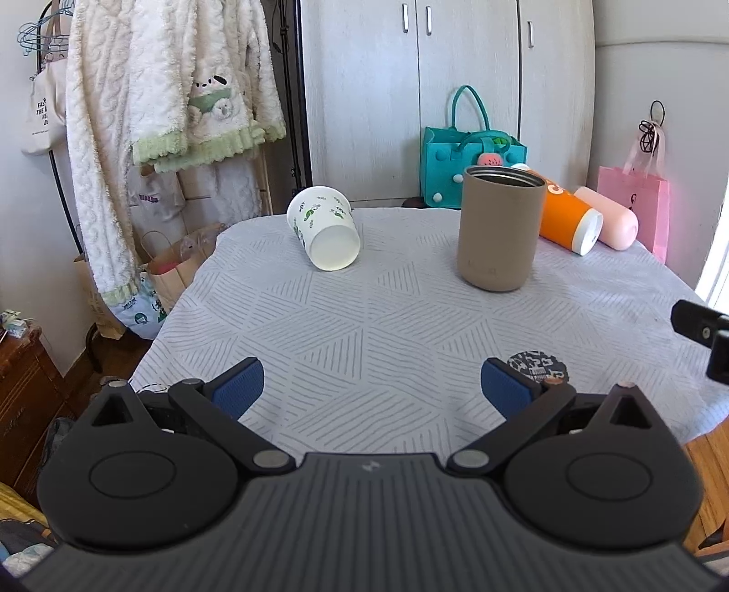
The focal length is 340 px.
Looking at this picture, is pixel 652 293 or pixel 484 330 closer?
pixel 484 330

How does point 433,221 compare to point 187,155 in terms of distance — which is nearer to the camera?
point 433,221

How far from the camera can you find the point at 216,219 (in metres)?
1.178

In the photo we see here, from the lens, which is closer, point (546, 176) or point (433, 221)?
point (433, 221)

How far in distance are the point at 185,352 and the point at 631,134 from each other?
129.5cm

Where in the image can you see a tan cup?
[500,230]

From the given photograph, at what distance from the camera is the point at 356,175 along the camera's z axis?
1.028 m

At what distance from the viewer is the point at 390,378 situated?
216mm

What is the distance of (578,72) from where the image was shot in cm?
87.0

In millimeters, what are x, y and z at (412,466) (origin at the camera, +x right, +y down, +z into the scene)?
(8, 35, 58)

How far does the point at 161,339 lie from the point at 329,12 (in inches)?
38.44

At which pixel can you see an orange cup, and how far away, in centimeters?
(569, 219), 34.3 centimeters

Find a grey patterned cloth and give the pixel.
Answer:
(392, 318)

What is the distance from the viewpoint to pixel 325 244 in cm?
31.9

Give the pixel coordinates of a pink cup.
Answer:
(606, 218)

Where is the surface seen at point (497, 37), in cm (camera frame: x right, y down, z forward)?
(40.8, -77.5, 81.3)

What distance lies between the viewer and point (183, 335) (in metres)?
0.250

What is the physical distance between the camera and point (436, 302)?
0.286 metres

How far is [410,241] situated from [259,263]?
0.562 ft

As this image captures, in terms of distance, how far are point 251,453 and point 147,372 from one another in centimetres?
20.6

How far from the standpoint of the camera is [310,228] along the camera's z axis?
320mm
